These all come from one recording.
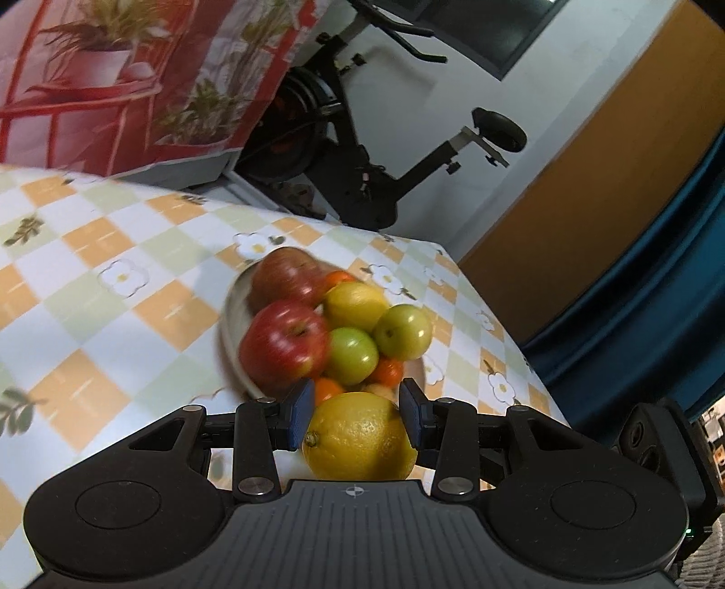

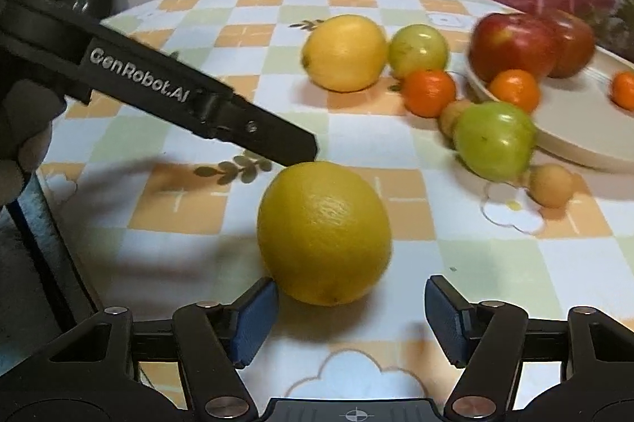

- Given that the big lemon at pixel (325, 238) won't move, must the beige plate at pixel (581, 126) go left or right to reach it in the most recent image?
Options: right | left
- left
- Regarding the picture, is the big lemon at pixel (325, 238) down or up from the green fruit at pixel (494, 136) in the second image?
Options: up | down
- down
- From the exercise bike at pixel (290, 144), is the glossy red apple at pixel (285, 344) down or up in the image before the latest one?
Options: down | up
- down
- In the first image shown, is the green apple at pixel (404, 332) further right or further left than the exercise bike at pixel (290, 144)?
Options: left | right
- right
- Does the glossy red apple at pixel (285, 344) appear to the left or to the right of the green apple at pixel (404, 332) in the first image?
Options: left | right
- left
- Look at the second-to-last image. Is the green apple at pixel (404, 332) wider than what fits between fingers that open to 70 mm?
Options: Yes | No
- No
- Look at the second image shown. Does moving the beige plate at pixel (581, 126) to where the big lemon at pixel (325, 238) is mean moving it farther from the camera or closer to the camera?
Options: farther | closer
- closer
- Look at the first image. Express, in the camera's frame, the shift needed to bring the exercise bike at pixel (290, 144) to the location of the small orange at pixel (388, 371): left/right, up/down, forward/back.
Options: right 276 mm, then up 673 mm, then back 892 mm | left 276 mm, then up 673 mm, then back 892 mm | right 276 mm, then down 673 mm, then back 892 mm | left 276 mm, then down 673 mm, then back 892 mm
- right 276 mm, then down 673 mm, then back 892 mm
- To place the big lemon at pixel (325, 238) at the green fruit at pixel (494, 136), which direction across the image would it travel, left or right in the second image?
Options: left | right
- right
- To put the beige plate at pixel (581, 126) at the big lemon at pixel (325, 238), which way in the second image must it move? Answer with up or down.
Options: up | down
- down
